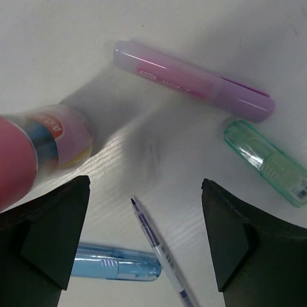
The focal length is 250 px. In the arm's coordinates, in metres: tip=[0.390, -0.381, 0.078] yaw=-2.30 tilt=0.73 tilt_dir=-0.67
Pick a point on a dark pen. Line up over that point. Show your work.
Dark pen: pixel (157, 245)
Where the gripper would land: (150, 166)
Gap right in the image ≈ 0.007 m
Gap up in the image ≈ -0.070 m
Image right, in the arm's axes = (cos(yaw), sin(yaw)) = (cos(-2.30), sin(-2.30)) = (-0.666, -0.746)
Image up, in the arm's axes = (-sin(yaw), cos(yaw)) = (0.746, -0.666)
Move = gap right · image right + gap up · image up = 0.007 · (-0.666, -0.746) + (-0.070) · (0.746, -0.666) = (-0.057, 0.041) m
Goal = tip + move = (0.390, -0.381) + (-0.057, 0.041) = (0.333, -0.340) m
Length of the move = √((-0.057)² + 0.041²) = 0.070 m
Already lined up (within 0.02 m)? 0.070 ≥ 0.02, so no
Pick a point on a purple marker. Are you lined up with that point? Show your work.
Purple marker: pixel (192, 79)
Where the gripper would land: (150, 166)
Gap right in the image ≈ 0.030 m
Gap up in the image ≈ 0.064 m
Image right, in the arm's axes = (cos(yaw), sin(yaw)) = (cos(-2.30), sin(-2.30)) = (-0.666, -0.746)
Image up, in the arm's axes = (-sin(yaw), cos(yaw)) = (0.746, -0.666)
Move = gap right · image right + gap up · image up = 0.030 · (-0.666, -0.746) + 0.064 · (0.746, -0.666) = (0.028, -0.065) m
Goal = tip + move = (0.390, -0.381) + (0.028, -0.065) = (0.418, -0.446) m
Length of the move = √(0.028² + (-0.065)²) = 0.071 m
Lined up (within 0.02 m)? 0.071 ≥ 0.02, so no
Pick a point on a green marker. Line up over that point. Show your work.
Green marker: pixel (272, 163)
Where the gripper would land: (150, 166)
Gap right in the image ≈ 0.091 m
Gap up in the image ≈ 0.006 m
Image right, in the arm's axes = (cos(yaw), sin(yaw)) = (cos(-2.30), sin(-2.30)) = (-0.666, -0.746)
Image up, in the arm's axes = (-sin(yaw), cos(yaw)) = (0.746, -0.666)
Move = gap right · image right + gap up · image up = 0.091 · (-0.666, -0.746) + 0.006 · (0.746, -0.666) = (-0.056, -0.072) m
Goal = tip + move = (0.390, -0.381) + (-0.056, -0.072) = (0.334, -0.453) m
Length of the move = √((-0.056)² + (-0.072)²) = 0.091 m
Already lined up (within 0.02 m)? 0.091 ≥ 0.02, so no
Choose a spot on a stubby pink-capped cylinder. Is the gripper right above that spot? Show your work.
Stubby pink-capped cylinder: pixel (7, 160)
Where the gripper would land: (150, 166)
Gap right in the image ≈ -0.048 m
Gap up in the image ≈ 0.021 m
Image right, in the arm's axes = (cos(yaw), sin(yaw)) = (cos(-2.30), sin(-2.30)) = (-0.666, -0.746)
Image up, in the arm's axes = (-sin(yaw), cos(yaw)) = (0.746, -0.666)
Move = gap right · image right + gap up · image up = -0.048 · (-0.666, -0.746) + 0.021 · (0.746, -0.666) = (0.048, 0.022) m
Goal = tip + move = (0.390, -0.381) + (0.048, 0.022) = (0.438, -0.359) m
Length of the move = √(0.048² + 0.022²) = 0.053 m
Lined up (within 0.02 m)? 0.053 ≥ 0.02, so no
